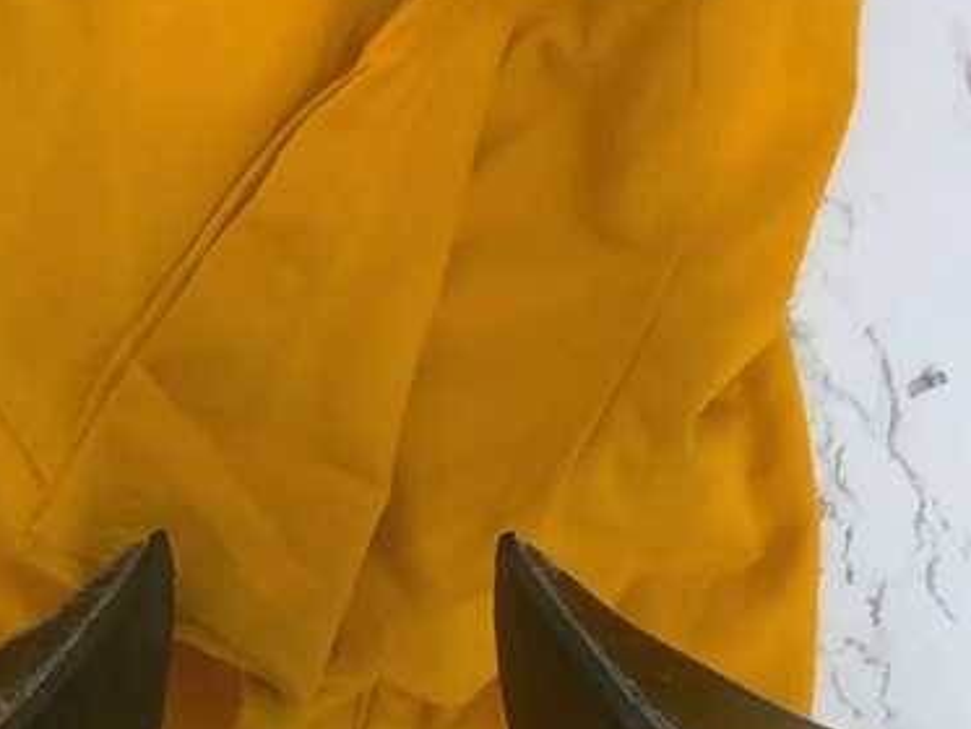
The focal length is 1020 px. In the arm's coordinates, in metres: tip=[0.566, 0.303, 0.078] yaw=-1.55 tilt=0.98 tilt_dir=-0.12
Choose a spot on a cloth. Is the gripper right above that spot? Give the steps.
Cloth: pixel (300, 186)
Spot straight below the gripper: (304, 562)
Error right in the picture ~ -0.001 m
Error up in the picture ~ 0.066 m
Picture right, in the arm's axes = (cos(yaw), sin(yaw)) = (cos(-1.55), sin(-1.55)) = (0.021, -1.000)
Picture up, in the arm's axes = (-sin(yaw), cos(yaw)) = (1.000, 0.021)
Move = error right * picture right + error up * picture up = -0.001 * (0.021, -1.000) + 0.066 * (1.000, 0.021) = (0.066, 0.002) m
Target = tip + move = (0.566, 0.303) + (0.066, 0.002) = (0.632, 0.305) m
Distance to move = sqrt(0.066**2 + 0.002**2) = 0.066 m
Lined up (within 0.02 m)? 0.066 >= 0.02, so no
